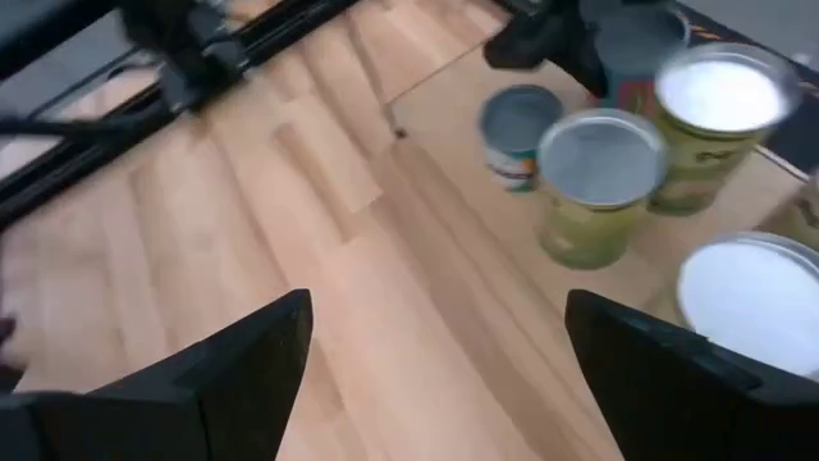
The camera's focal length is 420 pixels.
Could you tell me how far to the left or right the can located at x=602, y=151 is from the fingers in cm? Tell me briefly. 10.3cm to the right, more or less.
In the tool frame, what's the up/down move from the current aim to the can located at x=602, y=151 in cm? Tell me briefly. 1.5cm up in the wrist view.
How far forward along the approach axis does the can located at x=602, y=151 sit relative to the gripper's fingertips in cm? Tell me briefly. 15.0cm more.
